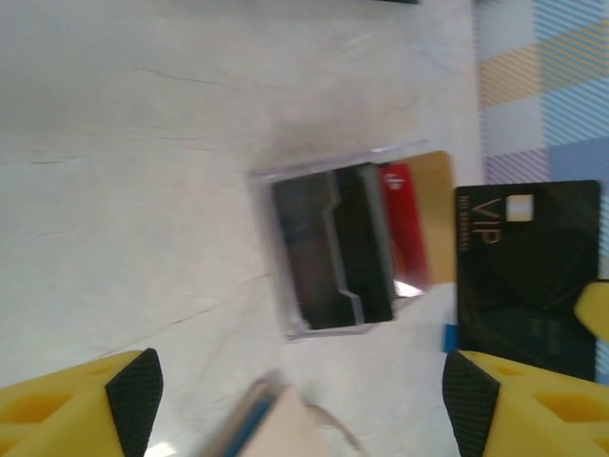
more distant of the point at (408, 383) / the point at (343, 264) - The point at (408, 383)
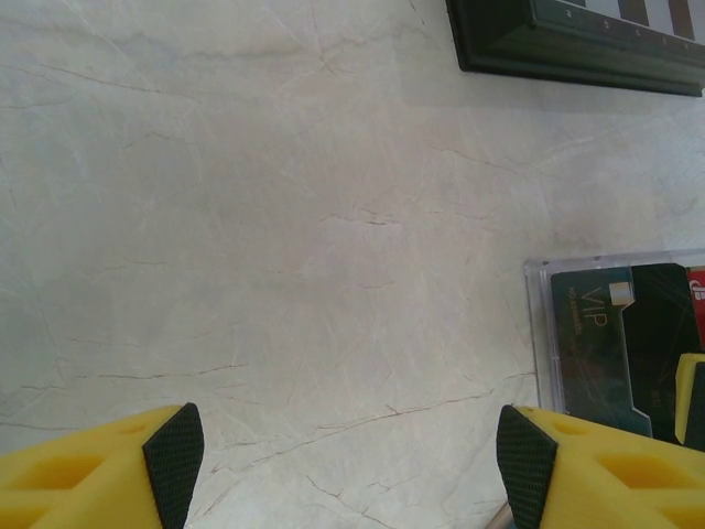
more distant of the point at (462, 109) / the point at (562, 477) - The point at (462, 109)
